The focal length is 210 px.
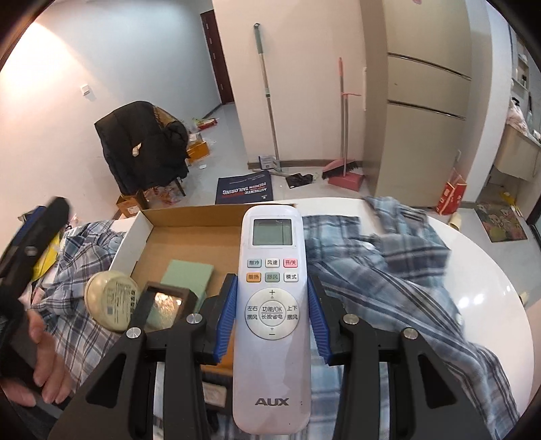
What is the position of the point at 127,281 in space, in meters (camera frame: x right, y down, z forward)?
(-0.168, 0.066, 0.198)

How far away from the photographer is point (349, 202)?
0.300m

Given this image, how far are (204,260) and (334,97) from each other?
141.0cm

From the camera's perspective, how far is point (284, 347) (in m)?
0.094

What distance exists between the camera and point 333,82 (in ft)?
3.605

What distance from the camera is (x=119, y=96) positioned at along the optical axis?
1413 mm

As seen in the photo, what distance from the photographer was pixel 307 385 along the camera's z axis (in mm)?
82

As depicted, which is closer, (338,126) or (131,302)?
(131,302)

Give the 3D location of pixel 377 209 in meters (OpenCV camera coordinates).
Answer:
(0.153, -0.024, 0.265)

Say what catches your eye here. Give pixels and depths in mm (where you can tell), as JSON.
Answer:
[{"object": "white round table", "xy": [500, 288]}, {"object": "shallow cardboard box", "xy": [189, 233], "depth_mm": 286}, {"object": "cream tape roll", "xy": [110, 301], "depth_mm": 166}, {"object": "white AUX remote", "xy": [271, 305], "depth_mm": 106}, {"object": "blue plaid shirt", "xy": [389, 271]}]

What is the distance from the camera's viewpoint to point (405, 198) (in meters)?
1.152

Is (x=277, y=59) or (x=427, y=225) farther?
(x=277, y=59)

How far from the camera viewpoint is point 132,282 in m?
0.205

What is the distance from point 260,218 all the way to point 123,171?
1526 mm

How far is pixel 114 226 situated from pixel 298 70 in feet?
4.486

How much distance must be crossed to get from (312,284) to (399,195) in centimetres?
134.4

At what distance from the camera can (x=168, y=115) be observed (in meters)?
1.123

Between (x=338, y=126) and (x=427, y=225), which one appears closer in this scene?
(x=427, y=225)
